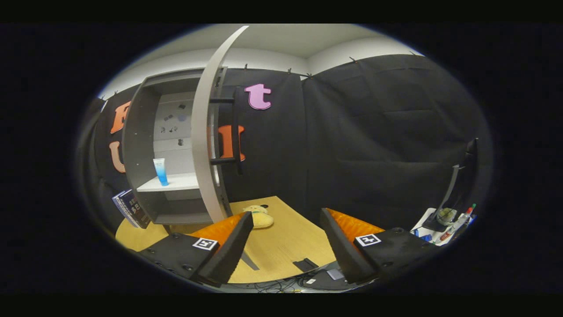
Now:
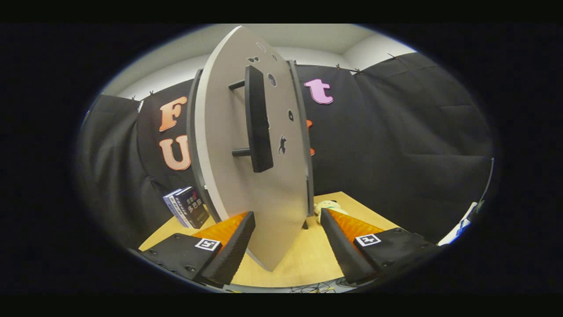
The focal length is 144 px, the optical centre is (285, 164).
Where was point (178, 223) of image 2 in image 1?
[129, 223]
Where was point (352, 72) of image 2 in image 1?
[303, 77]
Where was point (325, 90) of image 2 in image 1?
[265, 95]
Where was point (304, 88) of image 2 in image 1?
[242, 93]
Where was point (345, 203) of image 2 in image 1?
[275, 208]
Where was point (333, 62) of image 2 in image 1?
[287, 67]
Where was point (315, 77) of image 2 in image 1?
[258, 82]
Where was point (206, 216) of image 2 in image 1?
[148, 217]
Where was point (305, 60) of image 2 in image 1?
[258, 64]
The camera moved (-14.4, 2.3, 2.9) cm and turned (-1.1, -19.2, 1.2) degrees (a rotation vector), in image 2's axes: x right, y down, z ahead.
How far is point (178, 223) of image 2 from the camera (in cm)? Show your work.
Same point in image 1: (129, 223)
Lens distortion: too large to triangulate
Depth: about 58.3 cm
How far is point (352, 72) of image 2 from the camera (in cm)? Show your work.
Same point in image 1: (303, 77)
Lens distortion: too large to triangulate
Depth: about 90.9 cm
